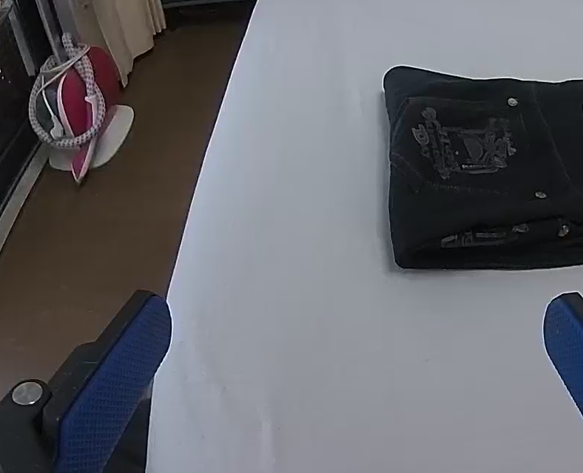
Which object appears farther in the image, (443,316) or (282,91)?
(282,91)

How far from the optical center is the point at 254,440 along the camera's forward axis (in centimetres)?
26.6

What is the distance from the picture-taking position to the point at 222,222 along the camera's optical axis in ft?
1.244

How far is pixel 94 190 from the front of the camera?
124.5 cm

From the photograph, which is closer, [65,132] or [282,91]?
[282,91]

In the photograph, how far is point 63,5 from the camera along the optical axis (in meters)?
1.091

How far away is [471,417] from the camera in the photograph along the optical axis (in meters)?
0.254

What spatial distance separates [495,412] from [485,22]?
1.789 feet

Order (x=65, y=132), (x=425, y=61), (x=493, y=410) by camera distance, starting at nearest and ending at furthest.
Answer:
(x=493, y=410) → (x=425, y=61) → (x=65, y=132)

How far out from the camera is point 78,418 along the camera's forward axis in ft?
0.248

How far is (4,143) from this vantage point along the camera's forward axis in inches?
47.84

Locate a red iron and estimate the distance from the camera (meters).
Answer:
[78, 104], 1.097 meters

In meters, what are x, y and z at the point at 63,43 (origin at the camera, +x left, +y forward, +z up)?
(0.646, 1.061, 0.492)

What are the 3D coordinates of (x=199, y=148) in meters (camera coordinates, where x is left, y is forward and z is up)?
(0.268, 1.280, 0.244)

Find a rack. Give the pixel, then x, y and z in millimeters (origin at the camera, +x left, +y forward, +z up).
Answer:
(46, 10), at (698, 1009, 574)

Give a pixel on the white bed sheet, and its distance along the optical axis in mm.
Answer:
[445, 392], 267 mm

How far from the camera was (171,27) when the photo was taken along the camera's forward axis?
1678mm

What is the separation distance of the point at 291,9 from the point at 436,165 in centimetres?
42.3

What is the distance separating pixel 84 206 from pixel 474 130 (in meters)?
1.128

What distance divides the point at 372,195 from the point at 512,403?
0.667ft
